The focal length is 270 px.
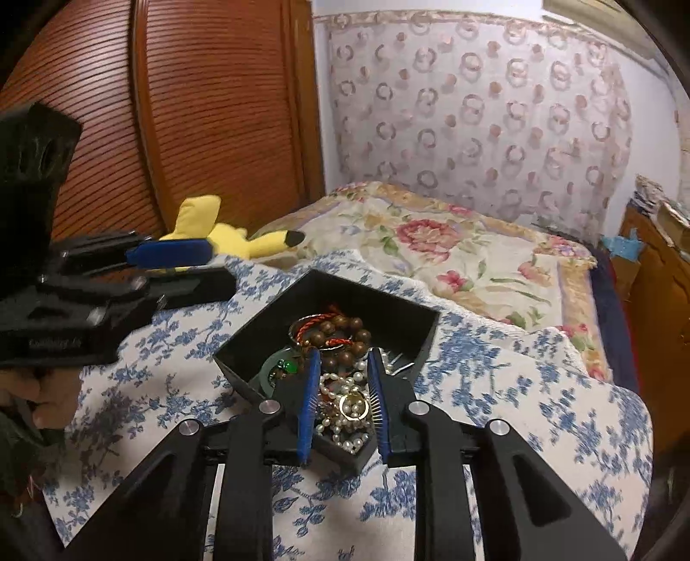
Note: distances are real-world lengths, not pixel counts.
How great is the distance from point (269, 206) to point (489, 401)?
1.146 meters

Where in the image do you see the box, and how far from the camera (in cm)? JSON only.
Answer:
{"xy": [387, 310], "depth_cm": 22.2}

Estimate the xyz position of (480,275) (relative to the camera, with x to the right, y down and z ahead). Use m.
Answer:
(0.445, -0.050, 0.783)

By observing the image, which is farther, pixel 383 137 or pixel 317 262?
pixel 383 137

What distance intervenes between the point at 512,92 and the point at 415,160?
933 mm

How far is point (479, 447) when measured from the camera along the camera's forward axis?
6.3cm

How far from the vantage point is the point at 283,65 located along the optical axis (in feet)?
2.789

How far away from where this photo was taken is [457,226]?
103.7 centimetres

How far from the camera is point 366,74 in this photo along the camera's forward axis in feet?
4.930

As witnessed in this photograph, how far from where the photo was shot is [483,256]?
2.856 ft

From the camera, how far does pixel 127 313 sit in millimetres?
76

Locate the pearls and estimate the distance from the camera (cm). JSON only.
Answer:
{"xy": [340, 388], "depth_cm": 18.8}

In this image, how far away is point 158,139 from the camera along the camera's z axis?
0.575m

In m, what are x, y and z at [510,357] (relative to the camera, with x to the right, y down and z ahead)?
(0.162, 0.065, 0.216)

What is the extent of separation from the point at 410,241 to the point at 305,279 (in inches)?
30.63

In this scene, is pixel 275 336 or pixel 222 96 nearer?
pixel 275 336

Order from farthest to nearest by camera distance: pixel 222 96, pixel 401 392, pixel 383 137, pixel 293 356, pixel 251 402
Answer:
1. pixel 383 137
2. pixel 222 96
3. pixel 293 356
4. pixel 251 402
5. pixel 401 392

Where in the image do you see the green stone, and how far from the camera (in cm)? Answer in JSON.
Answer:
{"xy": [287, 366], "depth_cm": 21.0}

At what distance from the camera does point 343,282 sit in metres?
0.237

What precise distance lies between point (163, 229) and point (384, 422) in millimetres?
958

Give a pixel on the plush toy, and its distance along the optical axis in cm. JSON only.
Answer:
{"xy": [224, 237], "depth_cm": 63.1}

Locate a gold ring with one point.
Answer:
(354, 406)
